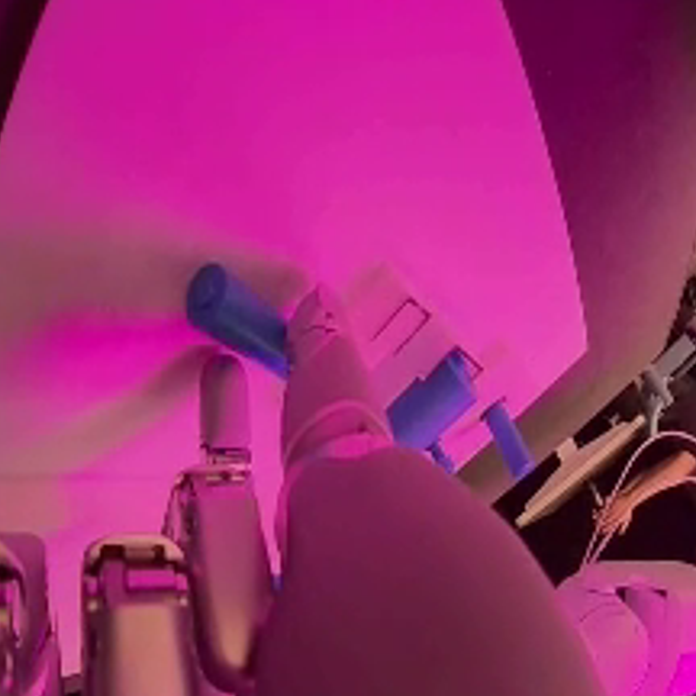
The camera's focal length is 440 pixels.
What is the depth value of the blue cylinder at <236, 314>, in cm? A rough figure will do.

about 11 centimetres

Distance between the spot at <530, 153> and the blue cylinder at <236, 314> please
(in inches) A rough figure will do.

about 5 inches

